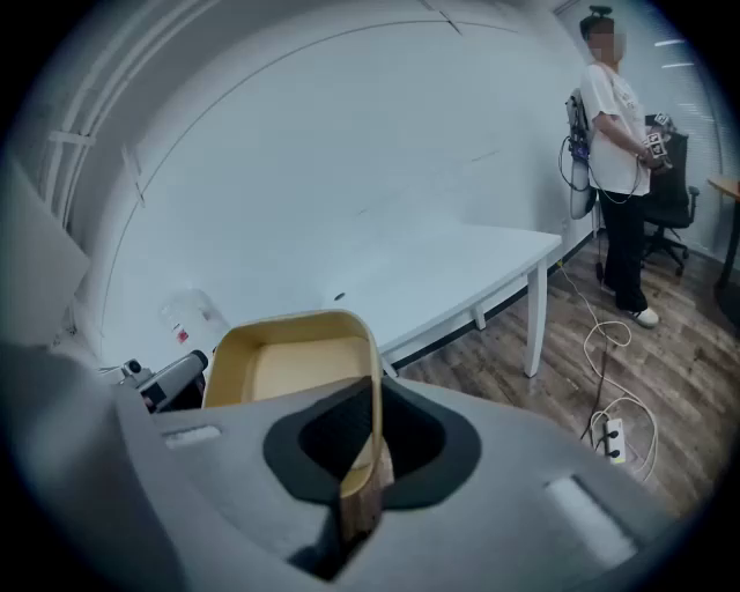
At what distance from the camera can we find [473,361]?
1.049 meters

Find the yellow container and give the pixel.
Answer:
(289, 363)

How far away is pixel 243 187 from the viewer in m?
0.740

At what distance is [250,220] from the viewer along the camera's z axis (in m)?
0.809

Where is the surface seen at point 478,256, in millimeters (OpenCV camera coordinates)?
(384, -137, 567)

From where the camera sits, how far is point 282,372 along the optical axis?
150 millimetres

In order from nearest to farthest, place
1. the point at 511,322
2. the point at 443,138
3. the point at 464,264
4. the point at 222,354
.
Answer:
the point at 222,354 → the point at 464,264 → the point at 443,138 → the point at 511,322

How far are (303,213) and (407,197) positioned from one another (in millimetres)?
560

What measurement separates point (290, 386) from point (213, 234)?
1172mm

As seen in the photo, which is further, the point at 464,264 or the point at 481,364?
the point at 481,364

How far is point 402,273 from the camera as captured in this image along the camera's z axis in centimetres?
75.6

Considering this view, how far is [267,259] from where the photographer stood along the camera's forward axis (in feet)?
2.941

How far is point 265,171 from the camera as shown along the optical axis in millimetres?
730

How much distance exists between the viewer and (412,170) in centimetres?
81.2

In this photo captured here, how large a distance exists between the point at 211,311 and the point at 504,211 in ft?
6.923

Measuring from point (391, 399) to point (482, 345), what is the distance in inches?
52.04

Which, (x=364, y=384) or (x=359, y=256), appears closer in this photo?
(x=364, y=384)

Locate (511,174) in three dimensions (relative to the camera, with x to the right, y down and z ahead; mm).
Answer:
(941, -808, 846)
